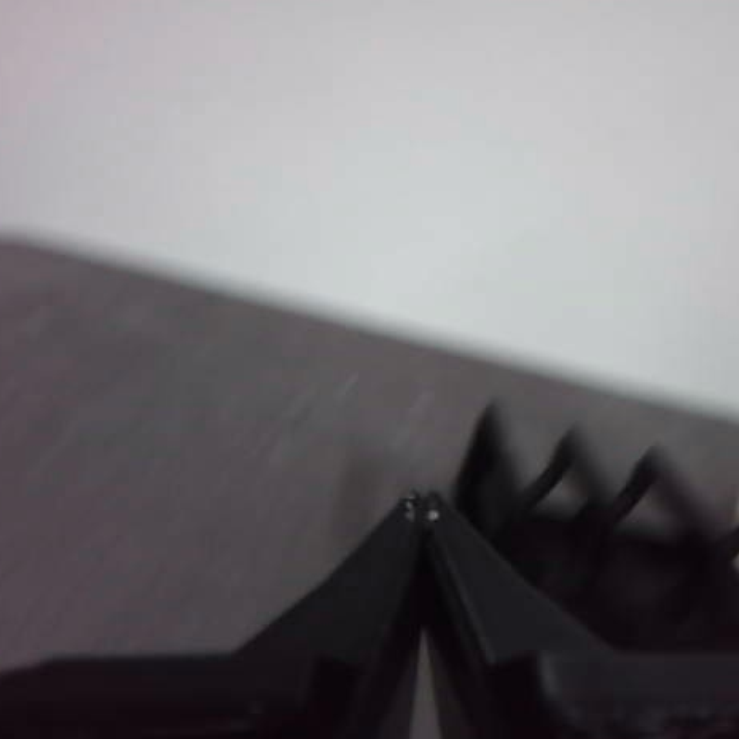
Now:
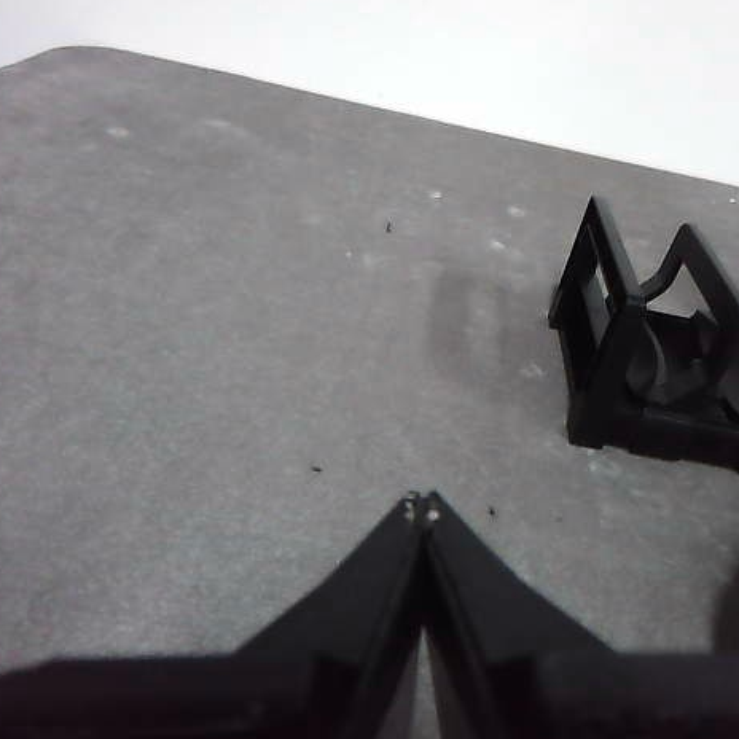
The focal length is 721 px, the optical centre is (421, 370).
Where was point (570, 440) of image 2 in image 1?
hidden
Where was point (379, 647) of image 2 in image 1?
on the gripper
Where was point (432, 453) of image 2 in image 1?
hidden
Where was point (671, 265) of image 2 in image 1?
[555, 468]
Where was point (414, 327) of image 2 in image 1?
[322, 521]
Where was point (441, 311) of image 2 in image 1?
[348, 504]
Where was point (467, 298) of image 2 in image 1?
[372, 492]
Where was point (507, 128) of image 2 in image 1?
[411, 328]
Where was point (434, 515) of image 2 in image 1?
on the gripper
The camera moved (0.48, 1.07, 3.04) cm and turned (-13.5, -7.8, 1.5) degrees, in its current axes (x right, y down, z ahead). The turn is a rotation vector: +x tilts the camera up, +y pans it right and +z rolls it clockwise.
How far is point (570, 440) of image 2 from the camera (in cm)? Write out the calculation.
In image 1: hidden, so can't triangulate
Estimated depth ≈ 33.7 cm
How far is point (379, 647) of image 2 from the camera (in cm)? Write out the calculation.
In image 1: it moves with the camera, so can't triangulate
Estimated depth ≈ 8.4 cm
